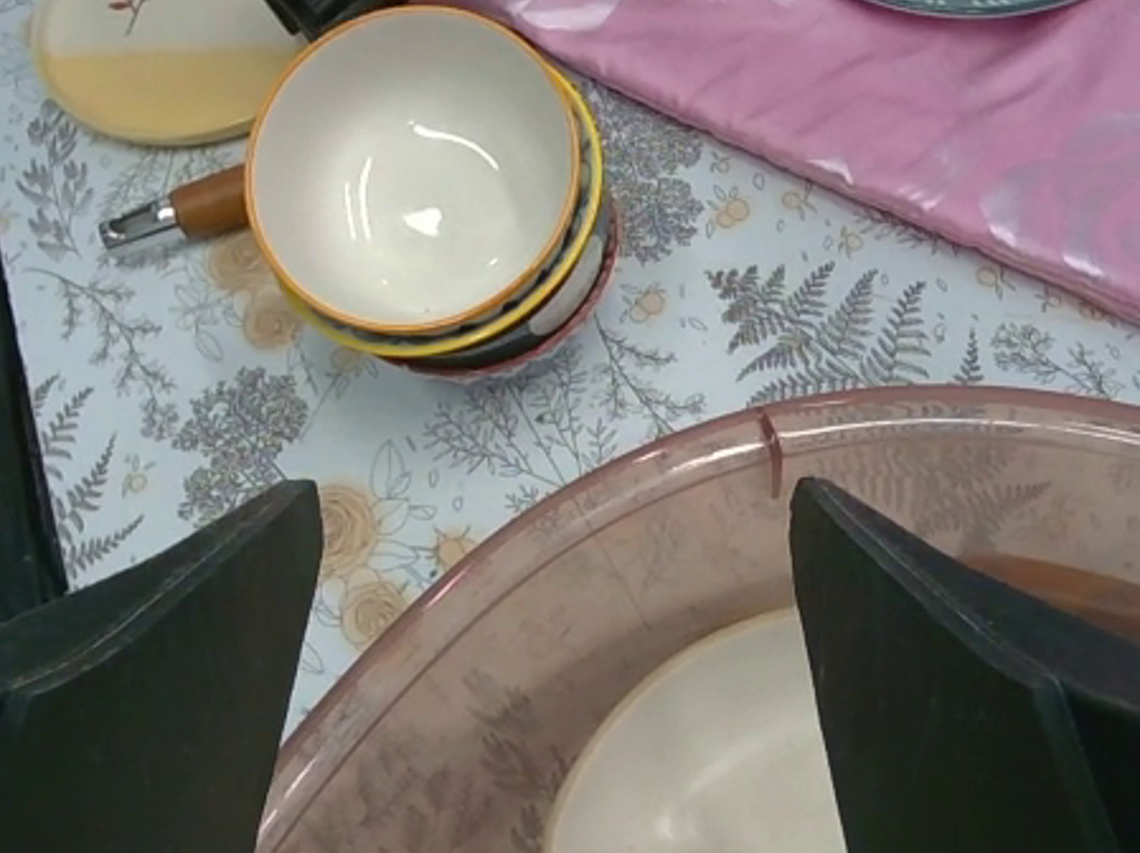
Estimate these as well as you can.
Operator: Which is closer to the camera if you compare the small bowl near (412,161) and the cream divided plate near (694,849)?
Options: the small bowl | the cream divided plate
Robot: the cream divided plate
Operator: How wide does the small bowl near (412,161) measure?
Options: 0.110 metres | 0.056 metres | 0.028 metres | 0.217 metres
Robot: 0.110 metres
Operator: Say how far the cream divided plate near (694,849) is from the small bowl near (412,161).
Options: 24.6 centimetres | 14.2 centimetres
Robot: 24.6 centimetres
